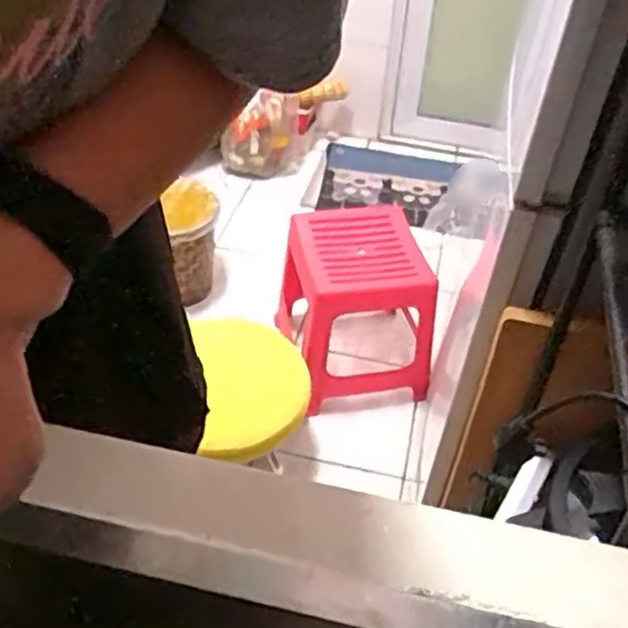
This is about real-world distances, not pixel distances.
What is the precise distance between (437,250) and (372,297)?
0.72 meters

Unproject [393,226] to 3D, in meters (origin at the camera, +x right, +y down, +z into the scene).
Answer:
(0.168, -0.185, 1.453)

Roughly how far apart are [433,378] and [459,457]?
1.827 feet

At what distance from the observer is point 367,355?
64.18 inches

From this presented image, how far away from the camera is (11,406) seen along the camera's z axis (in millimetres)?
273

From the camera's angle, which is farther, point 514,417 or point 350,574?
point 514,417

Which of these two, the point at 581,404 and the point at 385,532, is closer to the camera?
the point at 385,532

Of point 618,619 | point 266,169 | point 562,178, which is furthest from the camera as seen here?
point 266,169

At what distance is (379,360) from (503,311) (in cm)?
84.8

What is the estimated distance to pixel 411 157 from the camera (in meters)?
2.32

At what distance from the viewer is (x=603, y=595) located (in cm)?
38.1

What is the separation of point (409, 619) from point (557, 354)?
1.402 ft

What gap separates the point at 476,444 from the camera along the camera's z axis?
2.763 ft

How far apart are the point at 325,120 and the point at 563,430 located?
1872 mm

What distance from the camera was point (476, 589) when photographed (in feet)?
1.25

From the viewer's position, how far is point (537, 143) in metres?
0.67

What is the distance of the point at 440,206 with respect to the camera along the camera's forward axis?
2.09m

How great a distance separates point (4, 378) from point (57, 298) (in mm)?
43

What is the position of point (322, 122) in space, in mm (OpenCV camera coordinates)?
(30, -664, 2395)

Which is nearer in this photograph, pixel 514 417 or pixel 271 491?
pixel 271 491

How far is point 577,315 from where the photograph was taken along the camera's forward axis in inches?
27.01

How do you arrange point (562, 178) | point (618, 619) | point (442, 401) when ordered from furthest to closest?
point (442, 401)
point (562, 178)
point (618, 619)

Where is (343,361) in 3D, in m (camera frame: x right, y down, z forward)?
(0.070, 0.112, 1.630)
